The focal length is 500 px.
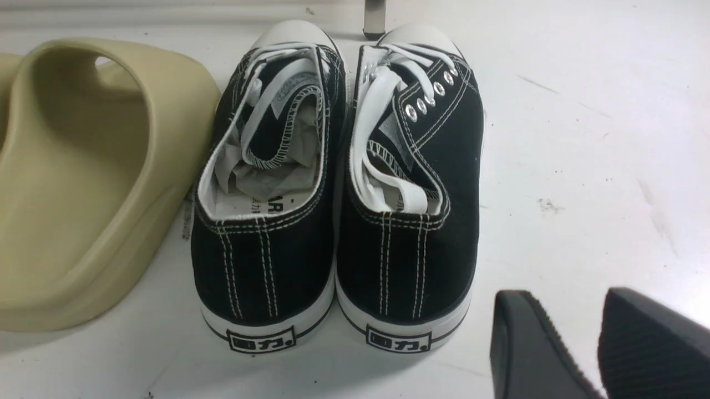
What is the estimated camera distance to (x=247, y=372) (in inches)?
9.24

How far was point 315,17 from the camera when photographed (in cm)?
52.4

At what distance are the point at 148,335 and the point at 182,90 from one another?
0.146 meters

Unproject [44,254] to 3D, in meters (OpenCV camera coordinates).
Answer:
(-0.163, 0.026, 0.265)

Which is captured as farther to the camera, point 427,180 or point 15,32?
point 15,32

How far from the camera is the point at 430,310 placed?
0.682 feet

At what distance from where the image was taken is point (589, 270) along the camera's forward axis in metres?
0.277

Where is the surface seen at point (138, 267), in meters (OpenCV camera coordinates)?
(-0.115, 0.034, 0.269)

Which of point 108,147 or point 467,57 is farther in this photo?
point 467,57

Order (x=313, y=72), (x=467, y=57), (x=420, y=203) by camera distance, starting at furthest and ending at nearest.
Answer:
(x=467, y=57) > (x=313, y=72) > (x=420, y=203)

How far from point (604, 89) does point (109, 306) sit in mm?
394

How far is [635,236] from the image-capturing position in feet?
0.968

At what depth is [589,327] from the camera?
251mm

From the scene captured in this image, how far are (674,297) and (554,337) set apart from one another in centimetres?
21.5

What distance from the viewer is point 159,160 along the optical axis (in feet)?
0.894

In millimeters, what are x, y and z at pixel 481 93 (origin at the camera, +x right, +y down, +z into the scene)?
(103, -90, 411)

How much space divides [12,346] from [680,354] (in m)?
0.278

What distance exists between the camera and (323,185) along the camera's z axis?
201mm

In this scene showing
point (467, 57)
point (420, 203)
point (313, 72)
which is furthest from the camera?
point (467, 57)

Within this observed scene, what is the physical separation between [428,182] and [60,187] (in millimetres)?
217

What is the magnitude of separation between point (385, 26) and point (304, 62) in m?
0.278

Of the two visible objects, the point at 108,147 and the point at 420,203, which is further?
the point at 108,147

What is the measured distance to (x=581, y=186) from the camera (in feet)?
1.073
